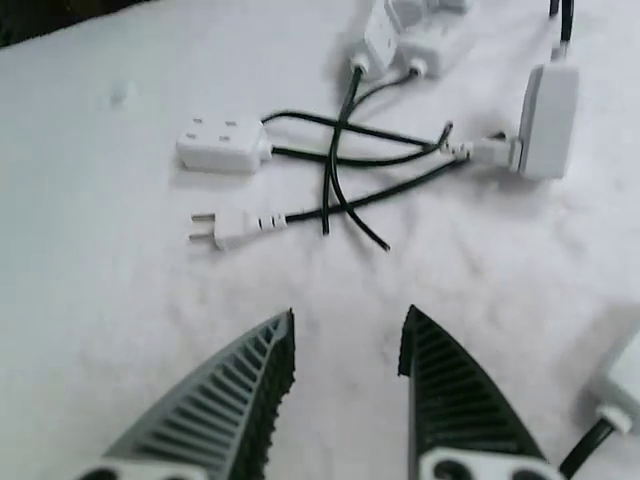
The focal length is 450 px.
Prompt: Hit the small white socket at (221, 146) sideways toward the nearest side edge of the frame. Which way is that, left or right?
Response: left

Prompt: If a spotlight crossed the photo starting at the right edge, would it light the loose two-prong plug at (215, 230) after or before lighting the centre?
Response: after

